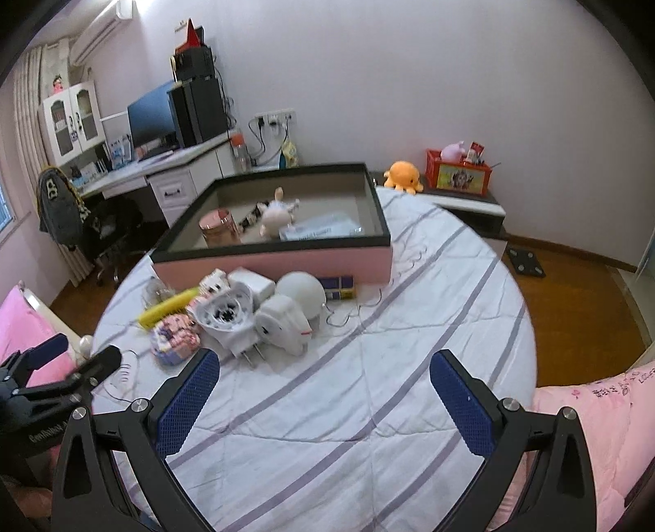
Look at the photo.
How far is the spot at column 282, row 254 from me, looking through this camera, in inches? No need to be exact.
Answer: The depth is 10 in.
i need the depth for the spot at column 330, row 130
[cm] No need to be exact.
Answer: The spot at column 330, row 130 sits about 124 cm away.
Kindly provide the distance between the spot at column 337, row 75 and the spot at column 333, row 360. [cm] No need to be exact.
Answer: Close to 140 cm.
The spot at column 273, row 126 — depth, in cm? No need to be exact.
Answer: 125 cm, roughly.
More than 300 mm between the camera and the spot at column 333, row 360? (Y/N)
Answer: N
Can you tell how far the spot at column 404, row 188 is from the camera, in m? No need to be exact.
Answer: Depth: 1.09 m.
